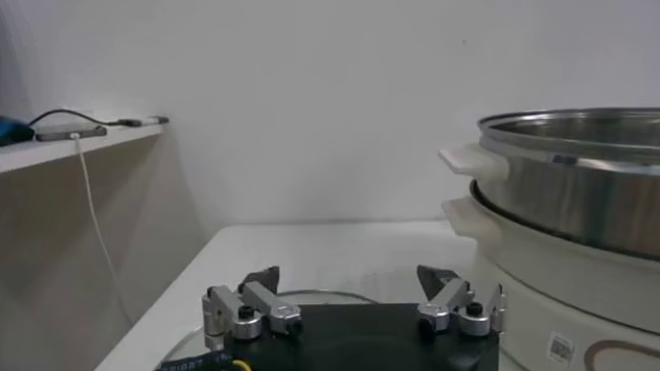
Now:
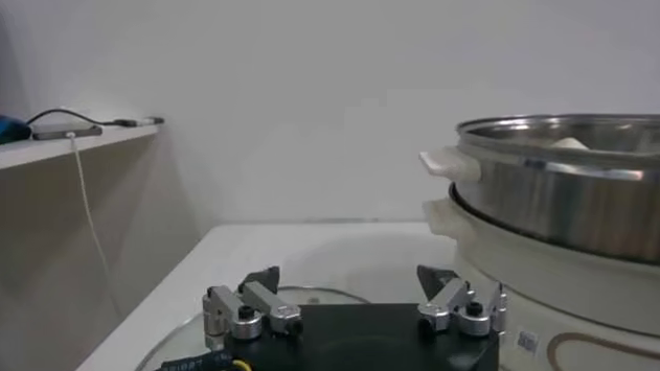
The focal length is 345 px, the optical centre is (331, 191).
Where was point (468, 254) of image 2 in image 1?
[492, 255]
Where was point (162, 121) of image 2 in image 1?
[167, 121]
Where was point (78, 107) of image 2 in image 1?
[82, 107]
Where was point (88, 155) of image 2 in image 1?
[92, 156]
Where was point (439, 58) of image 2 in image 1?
[452, 52]
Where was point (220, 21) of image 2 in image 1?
[225, 17]
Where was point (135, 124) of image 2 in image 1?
[140, 124]
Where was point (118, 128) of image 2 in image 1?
[123, 128]
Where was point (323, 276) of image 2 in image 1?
[336, 278]
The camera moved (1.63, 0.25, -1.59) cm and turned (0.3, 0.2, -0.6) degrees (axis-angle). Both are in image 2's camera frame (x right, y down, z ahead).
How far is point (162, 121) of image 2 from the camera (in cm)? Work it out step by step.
Same point in image 1: (167, 121)
Lens distortion: small
Corrected for the turn = (167, 121) rotated by (-0.3, -0.2, 0.6) degrees = (166, 121)
Shift in x = 166 - 162 = 4 px, too small to triangulate
Depth by eye: about 66.5 cm
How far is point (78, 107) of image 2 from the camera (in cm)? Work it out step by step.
Same point in image 1: (82, 107)
Lens distortion: small
Corrected for the turn = (82, 107) rotated by (-0.3, -0.2, 0.6) degrees = (81, 106)
Shift in x = 81 - 78 = 3 px, too small to triangulate
Depth by eye: about 67.3 cm
